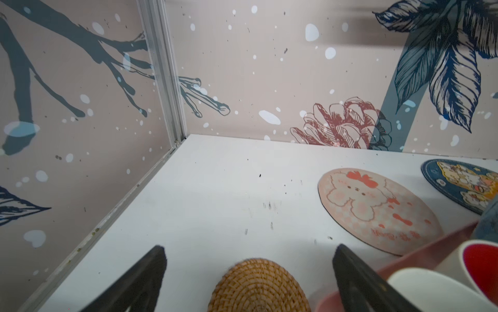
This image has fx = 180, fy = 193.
Input: Determine the displacement, expressed in the gripper frame, that brings the fingertips to the straw coaster located at (258, 287). Give it in cm. A rough figure will do.
Output: Right 1cm, down 13cm and forward 5cm
